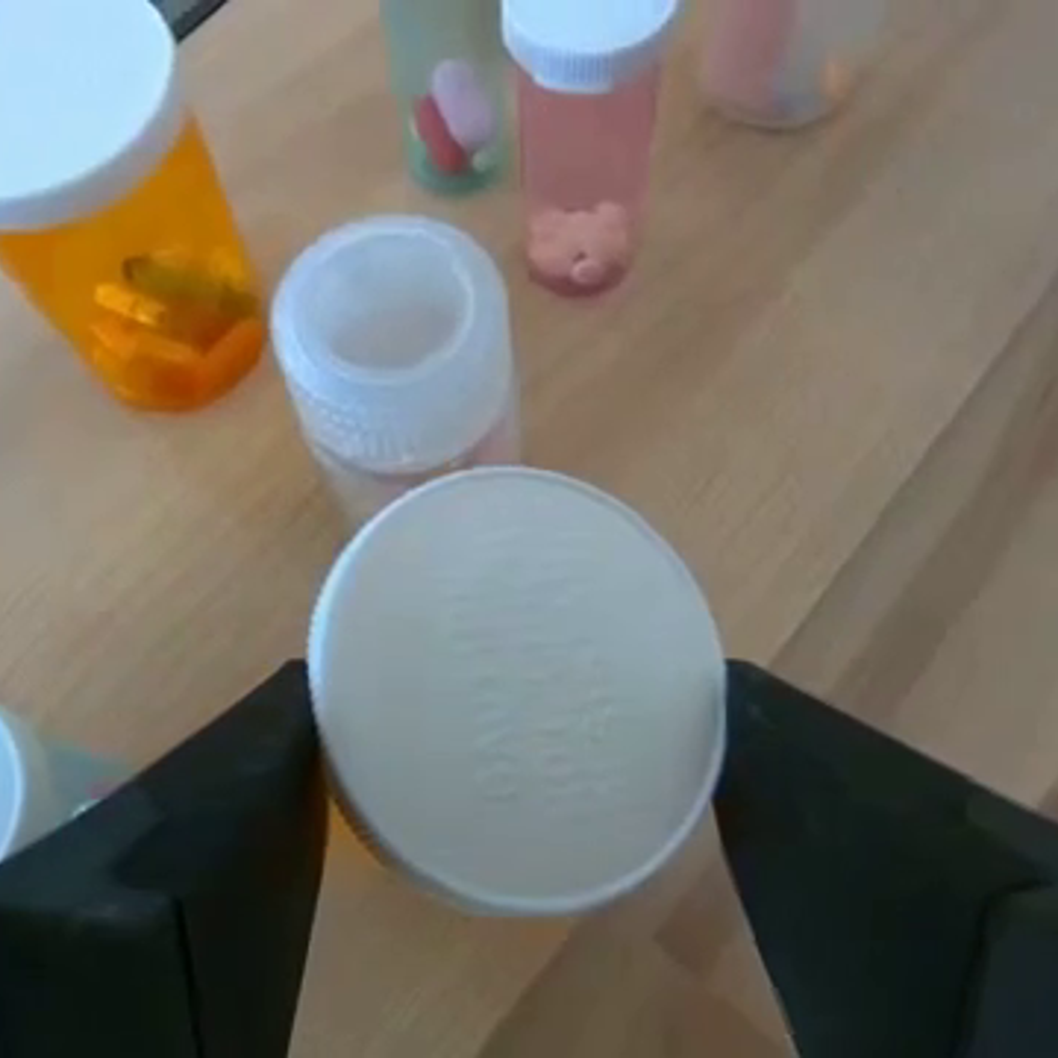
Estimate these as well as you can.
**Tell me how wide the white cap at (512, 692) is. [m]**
0.042 m.

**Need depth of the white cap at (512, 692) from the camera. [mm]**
97 mm.

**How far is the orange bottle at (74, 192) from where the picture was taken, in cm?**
13.4 cm.

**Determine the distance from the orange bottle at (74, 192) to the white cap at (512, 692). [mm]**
95 mm.

